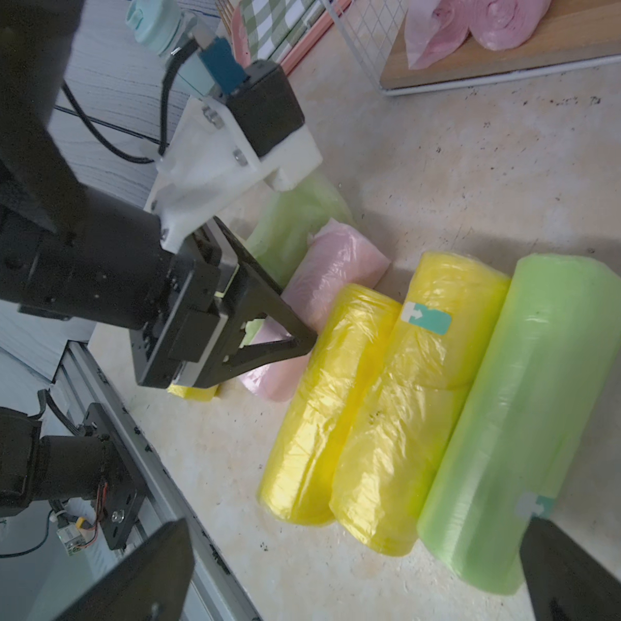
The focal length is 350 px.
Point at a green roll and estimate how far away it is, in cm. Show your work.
Pixel: (571, 307)
Edge pixels: (456, 573), (589, 259)
Apparent size = √((589 - 456)² + (573 - 259)²) = 341 px
True size ≈ 12.3 cm
Depth = focal length · true size / apparent size = 350 · 12.3 / 341 = 12.6 cm
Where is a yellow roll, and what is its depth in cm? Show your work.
Pixel: (413, 402)
Edge pixels: (371, 385), (457, 417)
Apparent size = √((457 - 371)² + (417 - 385)²) = 92 px
True size ≈ 4.3 cm
Depth = focal length · true size / apparent size = 350 · 4.3 / 92 = 16.4 cm
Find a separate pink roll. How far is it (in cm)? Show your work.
Pixel: (502, 20)
Edge pixels: (469, 25), (537, 25)
Apparent size = 537 - 469 = 68 px
True size ≈ 3.8 cm
Depth = focal length · true size / apparent size = 350 · 3.8 / 68 = 19.6 cm
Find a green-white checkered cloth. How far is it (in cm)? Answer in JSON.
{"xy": [278, 22], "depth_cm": 40.0}
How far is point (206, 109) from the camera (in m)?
0.157
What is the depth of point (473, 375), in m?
0.158
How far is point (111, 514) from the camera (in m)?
0.362
